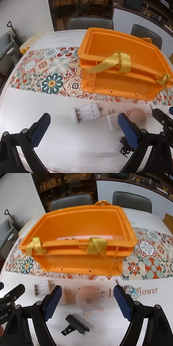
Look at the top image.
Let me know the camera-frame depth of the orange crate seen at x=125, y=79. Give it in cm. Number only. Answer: 19.7
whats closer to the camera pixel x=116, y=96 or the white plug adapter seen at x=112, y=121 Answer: white plug adapter seen at x=112, y=121
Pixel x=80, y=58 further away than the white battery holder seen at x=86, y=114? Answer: No.
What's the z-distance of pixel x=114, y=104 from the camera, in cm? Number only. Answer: 25.1
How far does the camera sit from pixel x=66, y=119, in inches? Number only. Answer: 8.9
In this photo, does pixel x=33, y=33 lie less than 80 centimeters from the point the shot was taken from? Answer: No.
